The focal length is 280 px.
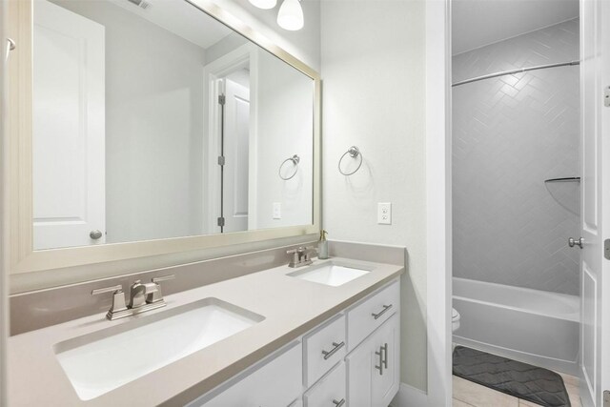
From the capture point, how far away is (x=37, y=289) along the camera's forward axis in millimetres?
774

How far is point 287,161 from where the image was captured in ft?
5.57

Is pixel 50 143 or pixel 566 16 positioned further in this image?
pixel 566 16

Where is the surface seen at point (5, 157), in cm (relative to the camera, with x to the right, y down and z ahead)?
(-31, -5, 29)

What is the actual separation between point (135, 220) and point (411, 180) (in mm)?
1300

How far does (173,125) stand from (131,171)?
248 mm

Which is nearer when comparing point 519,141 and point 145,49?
point 145,49

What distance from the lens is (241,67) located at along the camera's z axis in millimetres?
1375

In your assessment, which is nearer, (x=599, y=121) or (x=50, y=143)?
(x=50, y=143)

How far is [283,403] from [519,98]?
3018 mm

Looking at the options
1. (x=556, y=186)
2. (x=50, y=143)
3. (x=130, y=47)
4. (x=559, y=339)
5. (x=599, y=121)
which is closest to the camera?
(x=50, y=143)

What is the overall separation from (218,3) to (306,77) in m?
0.68

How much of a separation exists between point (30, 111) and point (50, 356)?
639mm

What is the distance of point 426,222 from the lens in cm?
147

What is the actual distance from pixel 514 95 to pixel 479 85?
32cm

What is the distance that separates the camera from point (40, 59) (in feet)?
2.58

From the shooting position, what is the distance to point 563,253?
7.61 ft

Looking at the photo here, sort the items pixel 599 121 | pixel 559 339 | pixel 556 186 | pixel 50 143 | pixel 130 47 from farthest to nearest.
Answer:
pixel 556 186
pixel 559 339
pixel 599 121
pixel 130 47
pixel 50 143

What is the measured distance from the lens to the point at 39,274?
78 cm

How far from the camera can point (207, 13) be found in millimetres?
1187

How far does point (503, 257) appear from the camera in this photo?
2604 millimetres

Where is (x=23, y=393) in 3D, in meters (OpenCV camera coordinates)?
(-0.49, 0.33, 0.49)

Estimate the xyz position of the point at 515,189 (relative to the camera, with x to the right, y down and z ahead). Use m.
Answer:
(1.90, -0.13, 2.54)
